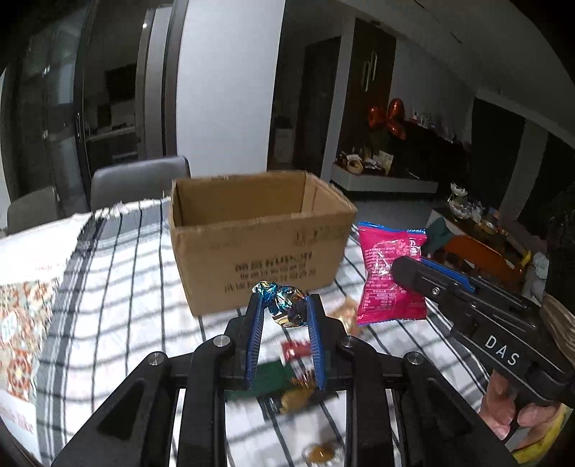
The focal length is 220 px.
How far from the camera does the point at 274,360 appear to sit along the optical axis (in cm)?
24.4

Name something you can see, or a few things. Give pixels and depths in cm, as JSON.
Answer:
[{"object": "cardboard box", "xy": [258, 237], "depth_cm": 23.9}, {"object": "bench", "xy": [118, 251], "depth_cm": 37.3}, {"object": "foil-wrapped candy", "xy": [284, 303], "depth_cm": 11.5}]

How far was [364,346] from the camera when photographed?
7.3cm

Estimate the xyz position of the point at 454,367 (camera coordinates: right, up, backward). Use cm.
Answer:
(27.0, -19.6, -23.2)

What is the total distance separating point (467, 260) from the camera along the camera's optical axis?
0.46 m

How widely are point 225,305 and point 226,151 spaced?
1.23 meters

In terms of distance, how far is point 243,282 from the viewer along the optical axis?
0.900 ft

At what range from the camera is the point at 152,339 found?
24.4 centimetres

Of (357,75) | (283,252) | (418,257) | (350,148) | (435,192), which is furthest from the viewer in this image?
(435,192)

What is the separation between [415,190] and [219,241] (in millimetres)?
3239

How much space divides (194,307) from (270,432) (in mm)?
185

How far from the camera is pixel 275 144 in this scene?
129.13 inches

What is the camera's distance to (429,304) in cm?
34.1

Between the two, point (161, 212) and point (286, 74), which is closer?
point (161, 212)

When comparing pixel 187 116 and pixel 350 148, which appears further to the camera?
pixel 350 148

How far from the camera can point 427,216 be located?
8.199 feet

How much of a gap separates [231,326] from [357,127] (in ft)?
8.90

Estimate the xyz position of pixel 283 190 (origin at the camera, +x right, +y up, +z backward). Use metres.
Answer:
(-0.003, 0.095, -0.380)
